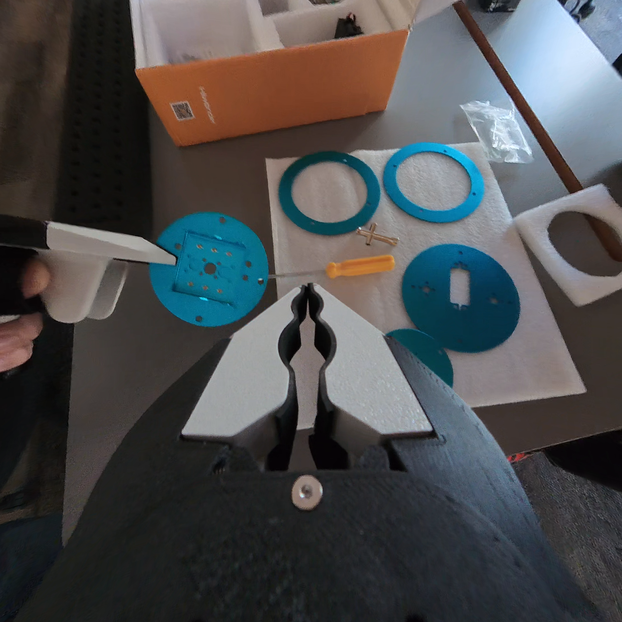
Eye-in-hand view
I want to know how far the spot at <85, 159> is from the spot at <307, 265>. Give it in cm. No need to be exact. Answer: 29 centimeters
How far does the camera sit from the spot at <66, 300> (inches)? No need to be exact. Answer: 6 inches
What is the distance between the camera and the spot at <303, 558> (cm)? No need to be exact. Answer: 4 centimeters
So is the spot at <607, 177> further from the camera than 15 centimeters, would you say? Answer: yes
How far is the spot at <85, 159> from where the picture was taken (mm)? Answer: 302 millimeters
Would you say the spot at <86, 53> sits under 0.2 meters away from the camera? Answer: no
